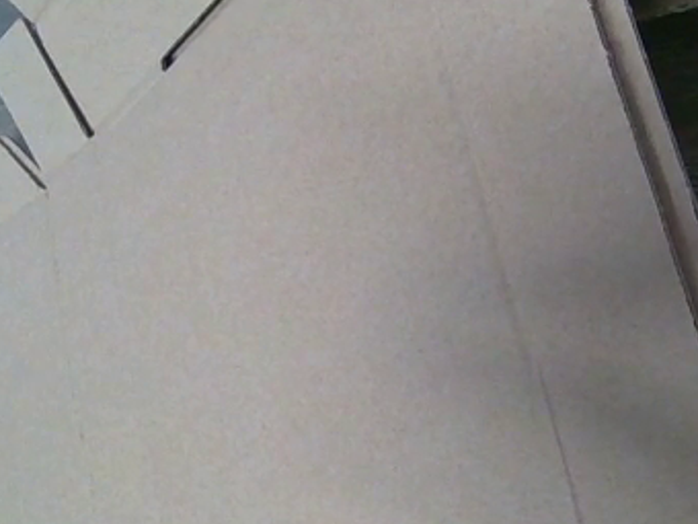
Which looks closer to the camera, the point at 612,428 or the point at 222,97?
the point at 612,428

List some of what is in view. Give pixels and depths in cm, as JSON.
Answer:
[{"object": "sheet", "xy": [313, 370], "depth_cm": 17.6}]

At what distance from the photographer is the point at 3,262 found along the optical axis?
0.28m

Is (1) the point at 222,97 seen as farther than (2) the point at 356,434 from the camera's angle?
Yes

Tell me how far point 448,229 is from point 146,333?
0.10 metres

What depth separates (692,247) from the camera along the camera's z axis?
0.12 metres

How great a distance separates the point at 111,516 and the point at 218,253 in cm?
8.3

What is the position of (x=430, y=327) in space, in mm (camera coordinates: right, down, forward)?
(16, 13, 154)

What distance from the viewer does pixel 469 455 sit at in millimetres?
144

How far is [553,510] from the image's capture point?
5.14 inches

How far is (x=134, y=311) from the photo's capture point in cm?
22.5

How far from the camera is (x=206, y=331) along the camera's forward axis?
0.20 meters

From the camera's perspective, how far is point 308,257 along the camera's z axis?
0.589 ft

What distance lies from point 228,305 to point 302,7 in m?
0.07

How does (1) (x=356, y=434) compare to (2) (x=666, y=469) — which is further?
(1) (x=356, y=434)

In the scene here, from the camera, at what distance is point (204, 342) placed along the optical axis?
20.3 centimetres

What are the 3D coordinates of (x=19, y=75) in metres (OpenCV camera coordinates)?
(-0.101, -0.057, 0.269)

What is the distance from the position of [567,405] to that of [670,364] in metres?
0.02
